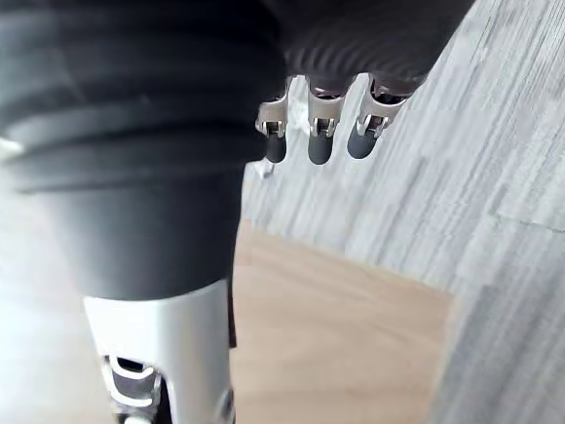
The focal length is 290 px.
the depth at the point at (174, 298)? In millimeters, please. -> Around 54 mm.
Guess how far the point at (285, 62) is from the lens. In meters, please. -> I'd say 0.066 m.
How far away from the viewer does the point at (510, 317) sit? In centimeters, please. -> Depth: 54.0 cm.
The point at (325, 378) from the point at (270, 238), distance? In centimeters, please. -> My estimate is 21.1 cm.
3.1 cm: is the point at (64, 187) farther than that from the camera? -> yes
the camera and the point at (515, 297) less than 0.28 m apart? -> no
